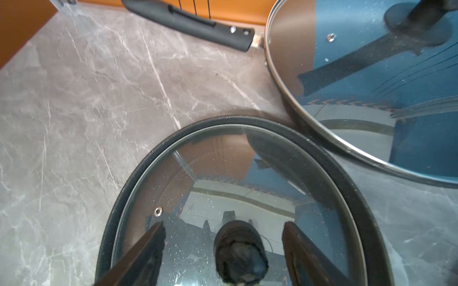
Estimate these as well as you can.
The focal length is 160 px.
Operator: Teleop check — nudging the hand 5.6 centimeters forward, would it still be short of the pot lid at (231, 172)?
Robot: yes
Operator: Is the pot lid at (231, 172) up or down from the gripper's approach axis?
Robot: down
